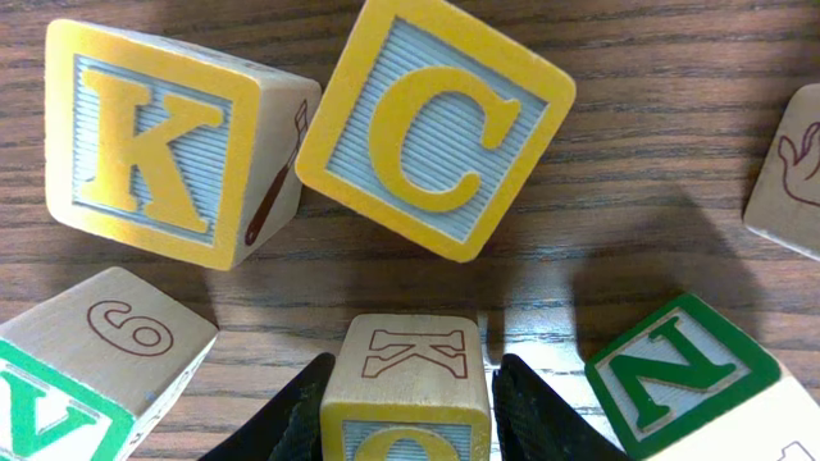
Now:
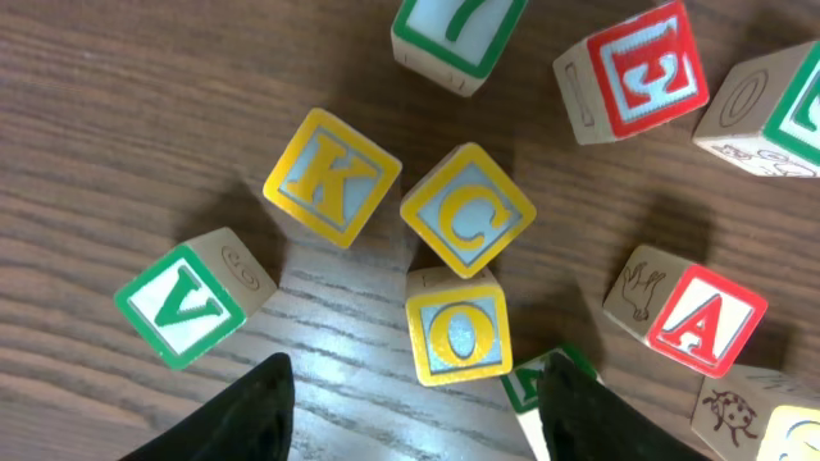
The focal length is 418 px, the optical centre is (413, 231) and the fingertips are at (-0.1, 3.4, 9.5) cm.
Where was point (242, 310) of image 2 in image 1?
[124, 406]
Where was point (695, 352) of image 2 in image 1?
out of view
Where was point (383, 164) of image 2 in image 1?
[225, 90]
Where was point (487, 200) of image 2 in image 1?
[458, 93]
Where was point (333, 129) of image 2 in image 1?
[108, 54]
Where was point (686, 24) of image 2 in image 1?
out of view
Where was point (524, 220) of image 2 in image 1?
[553, 110]
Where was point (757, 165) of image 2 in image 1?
out of view
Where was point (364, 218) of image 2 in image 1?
[235, 208]
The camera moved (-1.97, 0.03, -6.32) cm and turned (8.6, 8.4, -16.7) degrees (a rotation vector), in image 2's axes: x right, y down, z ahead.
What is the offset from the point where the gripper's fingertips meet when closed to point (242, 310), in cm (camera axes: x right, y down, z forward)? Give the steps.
Match in image 1: (124, 406)
Lens distortion: small
With the camera's turn undone = (124, 406) rotated by (-8.6, -8.4, 16.7) degrees = (-61, 392)
Disparity in x = -61 - 242 = -303 px
Pixels from centre = -61 - 413 = -474 px
Depth = (focal length × move right - pixels from centre × move ahead) / disparity = (418 × (-1.97) - (-474) × (-6.32)) / (-303) = (-823.46 - 2995.68) / (-303) = -3819.14 / (-303) = 12.6 cm
Right of the camera = (x - centre x) × depth / focal length = (242 - 413) × 12.6 / 418 = -5.2 cm
Down from the camera = (y - centre y) × depth / focal length = (310 - 231) × 12.6 / 418 = 2.4 cm
Offset = (right, down, depth) - fingertips = (-5.2, 2.4, 12.6) - (-0.1, 3.4, 9.5) = (-5.1, -1.0, 3.1) cm
Is that point where the fingertips would close? no
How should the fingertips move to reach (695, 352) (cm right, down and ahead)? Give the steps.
Match in image 1: out of view, so can't triangulate
Depth ≈ 12.8 cm
Right of the camera = (x - centre x) × depth / focal length = (695 - 413) × 12.8 / 418 = 8.6 cm
Down from the camera = (y - centre y) × depth / focal length = (352 - 231) × 12.8 / 418 = 3.7 cm
Offset = (right, down, depth) - fingertips = (8.6, 3.7, 12.8) - (-0.1, 3.4, 9.5) = (8.7, 0.3, 3.3) cm
Is that point where the fingertips would close? no
